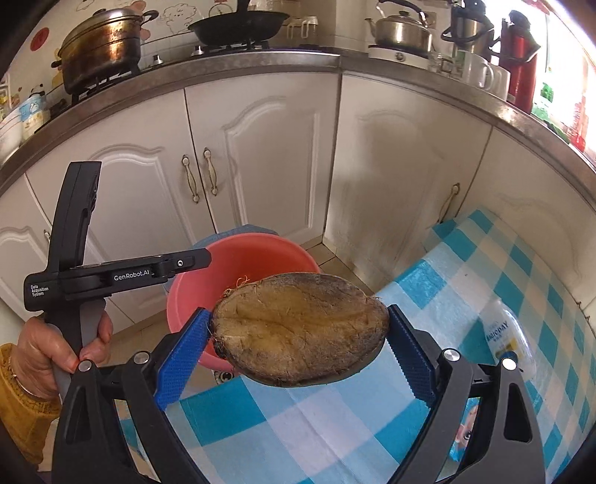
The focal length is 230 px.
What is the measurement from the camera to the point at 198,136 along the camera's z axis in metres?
0.424

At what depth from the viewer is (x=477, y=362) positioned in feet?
0.498

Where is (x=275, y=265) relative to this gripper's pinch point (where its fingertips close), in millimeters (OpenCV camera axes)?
(-42, -4, 265)

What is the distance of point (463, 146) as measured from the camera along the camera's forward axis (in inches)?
13.28

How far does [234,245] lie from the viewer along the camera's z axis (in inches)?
14.43

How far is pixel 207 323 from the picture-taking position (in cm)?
10.3

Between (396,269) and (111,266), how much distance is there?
699 mm

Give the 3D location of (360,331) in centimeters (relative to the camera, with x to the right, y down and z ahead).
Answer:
(2.7, 3.8, 9.5)

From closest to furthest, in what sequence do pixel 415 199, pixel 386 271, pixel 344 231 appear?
pixel 415 199, pixel 386 271, pixel 344 231

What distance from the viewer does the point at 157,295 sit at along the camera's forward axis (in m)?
0.637

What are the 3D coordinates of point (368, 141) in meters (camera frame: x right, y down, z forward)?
(0.184, -0.279, 0.545)

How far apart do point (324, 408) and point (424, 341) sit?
10.5 cm

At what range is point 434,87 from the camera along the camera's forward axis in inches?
12.11

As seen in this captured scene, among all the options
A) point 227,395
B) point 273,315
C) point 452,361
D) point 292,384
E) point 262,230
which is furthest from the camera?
point 262,230

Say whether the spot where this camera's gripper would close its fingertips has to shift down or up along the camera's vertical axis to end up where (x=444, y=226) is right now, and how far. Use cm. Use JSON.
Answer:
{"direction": "up", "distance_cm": 8.2}

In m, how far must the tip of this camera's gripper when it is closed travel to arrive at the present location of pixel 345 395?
0.084

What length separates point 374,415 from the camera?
131 mm

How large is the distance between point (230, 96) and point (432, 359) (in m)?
0.535

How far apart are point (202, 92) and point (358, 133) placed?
0.412m

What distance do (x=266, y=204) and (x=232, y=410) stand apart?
0.597m

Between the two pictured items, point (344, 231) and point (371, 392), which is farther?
point (344, 231)

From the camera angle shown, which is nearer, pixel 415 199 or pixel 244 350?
pixel 244 350

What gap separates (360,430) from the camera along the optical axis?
0.123m

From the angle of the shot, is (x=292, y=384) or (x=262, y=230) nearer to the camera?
(x=292, y=384)

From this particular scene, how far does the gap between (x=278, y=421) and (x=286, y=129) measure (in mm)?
597

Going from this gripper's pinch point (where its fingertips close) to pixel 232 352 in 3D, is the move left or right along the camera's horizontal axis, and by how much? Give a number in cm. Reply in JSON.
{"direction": "left", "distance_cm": 3.0}

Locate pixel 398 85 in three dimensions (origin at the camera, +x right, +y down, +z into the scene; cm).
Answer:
(22.2, -36.3, 38.5)
